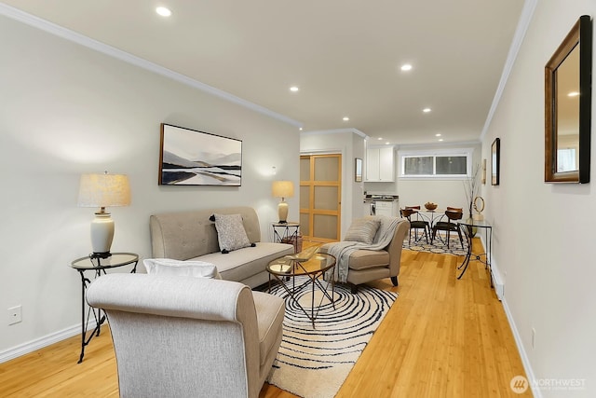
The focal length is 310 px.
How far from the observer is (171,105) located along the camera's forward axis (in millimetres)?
3418

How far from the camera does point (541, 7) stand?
1.90 metres

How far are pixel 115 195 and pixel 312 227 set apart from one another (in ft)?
16.5

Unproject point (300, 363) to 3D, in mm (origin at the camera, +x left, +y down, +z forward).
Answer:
(-17, 1173, 2176)

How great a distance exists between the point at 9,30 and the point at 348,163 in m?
5.29

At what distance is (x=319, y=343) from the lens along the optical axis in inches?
97.2

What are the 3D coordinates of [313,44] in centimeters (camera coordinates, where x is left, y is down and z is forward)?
(-13, -135, 267)

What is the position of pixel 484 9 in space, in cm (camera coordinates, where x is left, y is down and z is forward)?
(-131, -133, 215)

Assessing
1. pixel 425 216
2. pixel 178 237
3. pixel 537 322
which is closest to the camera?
pixel 537 322

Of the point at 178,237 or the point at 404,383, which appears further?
the point at 178,237

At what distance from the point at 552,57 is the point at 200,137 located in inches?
130

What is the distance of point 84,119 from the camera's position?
265 cm

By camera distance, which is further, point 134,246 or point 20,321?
point 134,246

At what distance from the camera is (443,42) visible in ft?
8.59

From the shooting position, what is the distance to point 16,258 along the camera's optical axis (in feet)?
7.46

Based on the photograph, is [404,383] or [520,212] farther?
[520,212]

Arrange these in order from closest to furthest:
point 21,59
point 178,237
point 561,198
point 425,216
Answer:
point 561,198, point 21,59, point 178,237, point 425,216

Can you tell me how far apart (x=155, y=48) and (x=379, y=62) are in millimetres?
2127

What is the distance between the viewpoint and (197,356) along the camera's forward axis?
148 centimetres

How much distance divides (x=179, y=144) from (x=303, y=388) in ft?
9.01

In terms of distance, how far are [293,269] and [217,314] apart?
5.29 feet

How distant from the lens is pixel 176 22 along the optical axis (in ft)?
7.77

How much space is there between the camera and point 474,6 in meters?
2.12
